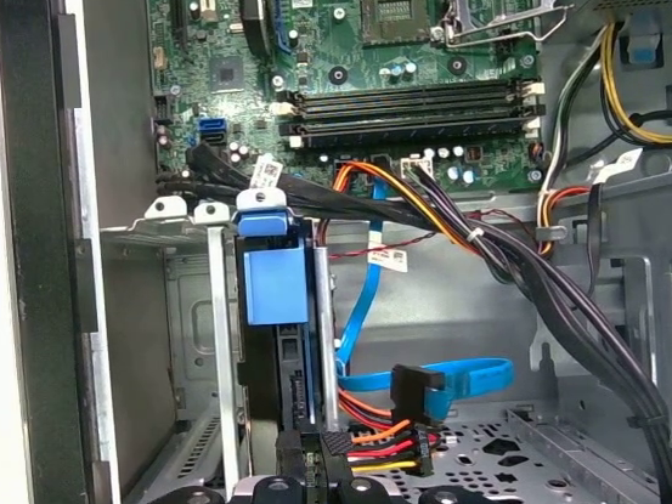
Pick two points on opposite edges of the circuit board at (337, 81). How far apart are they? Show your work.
Real size ≈ 21.3 cm
Edges: (152, 81), (490, 81)
Apparent size = 490 − 152 = 338 px
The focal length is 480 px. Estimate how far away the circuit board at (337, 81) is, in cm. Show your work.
Depth = focal length × real size ÷ apparent size = 480 × 21.3 ÷ 338 = 30.2 cm
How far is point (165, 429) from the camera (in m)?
0.289
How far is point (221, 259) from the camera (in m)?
0.173
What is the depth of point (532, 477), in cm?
23.4
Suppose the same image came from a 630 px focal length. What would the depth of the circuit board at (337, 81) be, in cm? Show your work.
Depth = focal length × real size ÷ apparent size = 630 × 21.3 ÷ 338 = 39.7 cm
